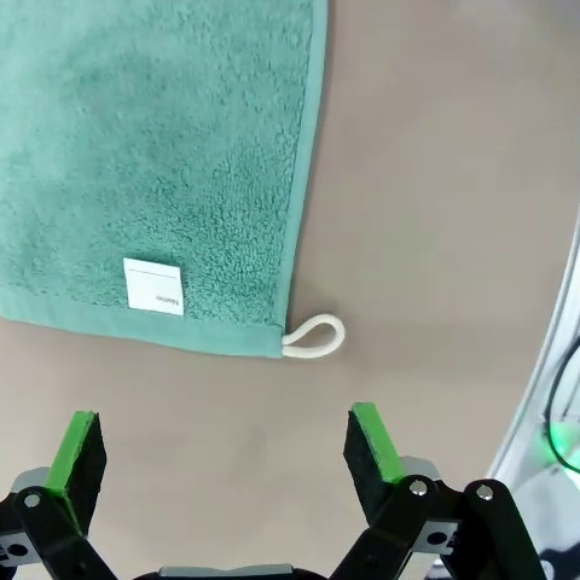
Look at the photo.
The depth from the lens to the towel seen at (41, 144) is 0.215 m.
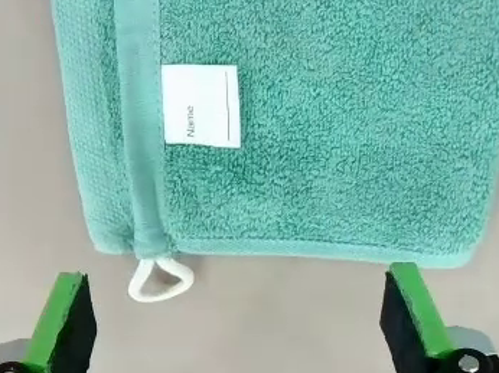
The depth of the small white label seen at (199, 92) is 0.206 m.
